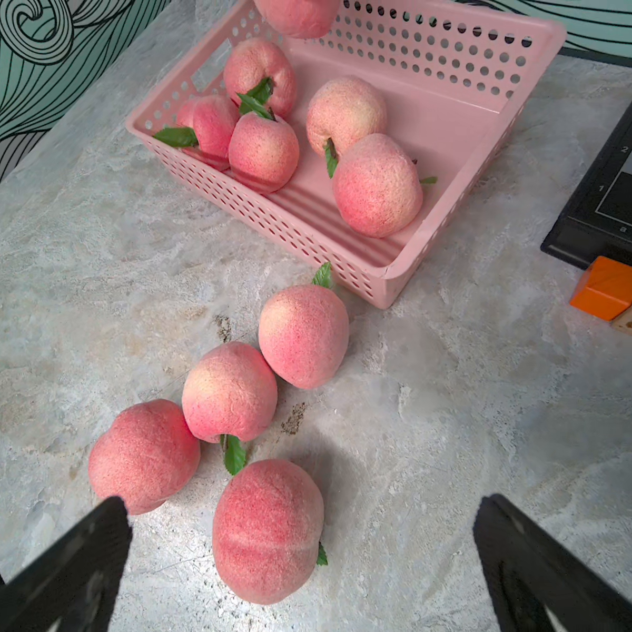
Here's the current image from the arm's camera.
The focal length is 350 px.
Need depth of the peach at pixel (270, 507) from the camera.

I'd say 22.0 centimeters.

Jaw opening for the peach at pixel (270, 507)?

6.9 centimeters

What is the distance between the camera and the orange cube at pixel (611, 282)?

About 25.4 centimeters.

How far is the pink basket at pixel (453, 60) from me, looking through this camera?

Close to 35.4 centimeters.

